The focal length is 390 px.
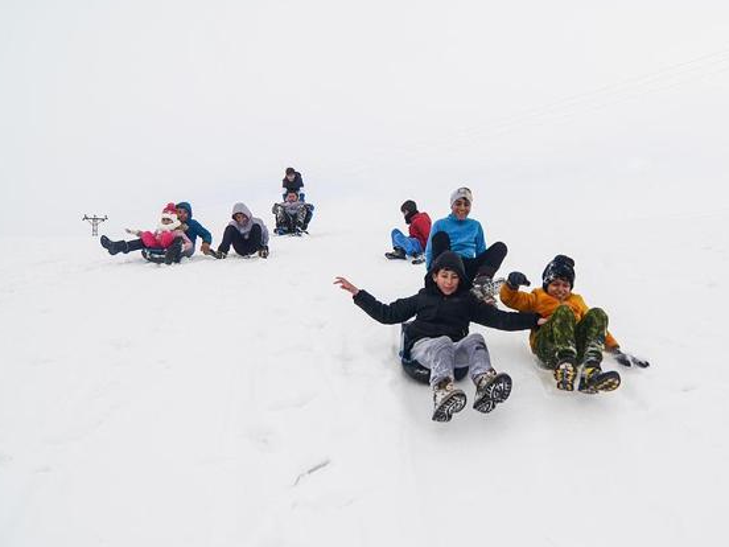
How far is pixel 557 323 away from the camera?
376 centimetres

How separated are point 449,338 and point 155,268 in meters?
6.83

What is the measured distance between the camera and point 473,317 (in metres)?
4.16

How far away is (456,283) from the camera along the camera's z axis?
163 inches

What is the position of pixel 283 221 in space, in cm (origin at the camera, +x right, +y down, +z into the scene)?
(-296, -191, 1463)

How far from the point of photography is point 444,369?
3.47 metres

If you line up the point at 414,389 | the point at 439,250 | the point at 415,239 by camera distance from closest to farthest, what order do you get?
the point at 414,389
the point at 439,250
the point at 415,239

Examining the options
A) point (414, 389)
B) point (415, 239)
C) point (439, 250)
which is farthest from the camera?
point (415, 239)

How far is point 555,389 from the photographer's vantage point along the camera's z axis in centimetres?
381

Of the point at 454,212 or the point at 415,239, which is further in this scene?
the point at 415,239

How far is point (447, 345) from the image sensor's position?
375 cm

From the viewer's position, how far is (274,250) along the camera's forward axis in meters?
10.6

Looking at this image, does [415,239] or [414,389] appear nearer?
[414,389]

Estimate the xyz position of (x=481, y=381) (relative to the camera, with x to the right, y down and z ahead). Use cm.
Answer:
(97, 90, 323)

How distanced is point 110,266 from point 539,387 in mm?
8715

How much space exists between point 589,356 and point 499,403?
0.95 meters

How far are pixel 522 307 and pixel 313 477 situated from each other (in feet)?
9.28

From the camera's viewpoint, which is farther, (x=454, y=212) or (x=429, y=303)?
(x=454, y=212)

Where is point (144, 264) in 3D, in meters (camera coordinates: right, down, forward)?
(-4.72, -0.18, 8.75)

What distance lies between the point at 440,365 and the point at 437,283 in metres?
1.01

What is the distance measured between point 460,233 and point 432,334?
2406 millimetres

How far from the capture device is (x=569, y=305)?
392 cm

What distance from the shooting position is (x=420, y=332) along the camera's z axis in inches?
160
